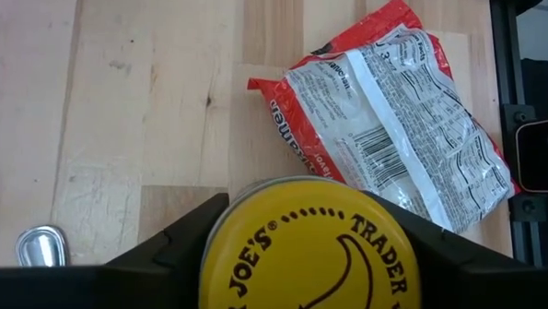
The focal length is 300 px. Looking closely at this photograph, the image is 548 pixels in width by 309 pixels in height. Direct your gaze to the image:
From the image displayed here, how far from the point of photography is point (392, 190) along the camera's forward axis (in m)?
0.150

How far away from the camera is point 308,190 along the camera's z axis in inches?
2.62

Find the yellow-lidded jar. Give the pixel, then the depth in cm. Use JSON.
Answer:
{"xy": [308, 256], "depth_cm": 6.3}

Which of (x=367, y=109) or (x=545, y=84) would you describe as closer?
(x=367, y=109)

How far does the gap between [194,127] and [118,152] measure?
0.043 metres

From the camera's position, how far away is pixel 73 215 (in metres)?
0.152

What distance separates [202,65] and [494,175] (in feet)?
0.580

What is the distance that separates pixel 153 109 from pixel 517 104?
24.1cm

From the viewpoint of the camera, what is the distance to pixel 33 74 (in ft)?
0.513

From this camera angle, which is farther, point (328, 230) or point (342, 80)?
point (342, 80)

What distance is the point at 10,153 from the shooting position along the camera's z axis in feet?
0.492

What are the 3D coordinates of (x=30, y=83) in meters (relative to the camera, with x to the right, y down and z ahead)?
(-0.130, -0.038, 0.156)

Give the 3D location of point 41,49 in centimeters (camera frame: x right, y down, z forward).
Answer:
(-12.7, -5.7, 15.9)

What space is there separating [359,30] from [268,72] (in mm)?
59

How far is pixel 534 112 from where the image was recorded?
21.3cm

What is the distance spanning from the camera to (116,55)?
0.544ft

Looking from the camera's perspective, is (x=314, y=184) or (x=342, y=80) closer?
(x=314, y=184)

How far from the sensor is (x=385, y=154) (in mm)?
150
